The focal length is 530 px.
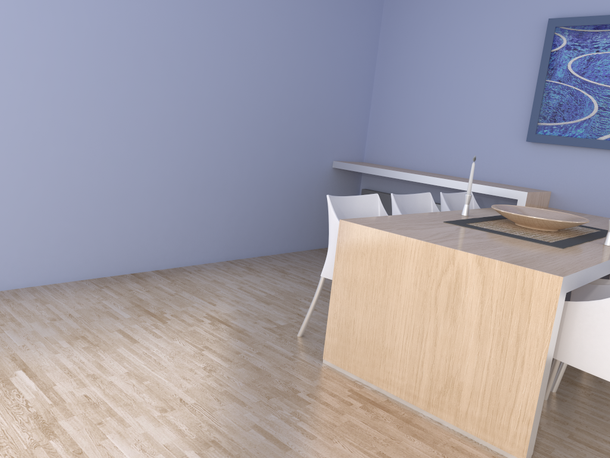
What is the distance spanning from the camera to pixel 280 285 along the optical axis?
3.77m

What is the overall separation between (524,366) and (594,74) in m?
2.71

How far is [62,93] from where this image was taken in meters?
3.10

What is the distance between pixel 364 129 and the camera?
5158 mm

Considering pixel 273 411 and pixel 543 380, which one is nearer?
pixel 543 380

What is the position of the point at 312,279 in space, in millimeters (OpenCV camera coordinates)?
(56, 385, 3989)

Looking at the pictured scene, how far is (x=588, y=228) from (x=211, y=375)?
2292 mm

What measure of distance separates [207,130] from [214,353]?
187 cm

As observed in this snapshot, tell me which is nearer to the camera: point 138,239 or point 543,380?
point 543,380

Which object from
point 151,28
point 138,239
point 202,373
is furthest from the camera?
point 138,239

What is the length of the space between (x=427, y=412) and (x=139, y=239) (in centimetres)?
231

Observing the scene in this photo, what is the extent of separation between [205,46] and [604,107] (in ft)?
9.26

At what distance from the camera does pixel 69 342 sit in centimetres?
252

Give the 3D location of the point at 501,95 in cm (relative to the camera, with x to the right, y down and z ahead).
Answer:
(159, -107, 426)

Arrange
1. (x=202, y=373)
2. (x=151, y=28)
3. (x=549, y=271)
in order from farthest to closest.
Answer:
(x=151, y=28) → (x=202, y=373) → (x=549, y=271)

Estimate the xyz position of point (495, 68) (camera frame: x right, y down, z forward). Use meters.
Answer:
(1.54, -1.30, 4.28)

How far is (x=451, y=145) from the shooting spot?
15.1 feet

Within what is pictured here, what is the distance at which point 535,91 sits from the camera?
4.00 metres

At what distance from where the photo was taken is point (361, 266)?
239cm

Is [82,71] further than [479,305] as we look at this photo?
Yes

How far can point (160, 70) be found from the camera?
350cm

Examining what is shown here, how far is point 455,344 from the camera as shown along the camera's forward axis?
82.2 inches

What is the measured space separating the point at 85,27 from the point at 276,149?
1743mm
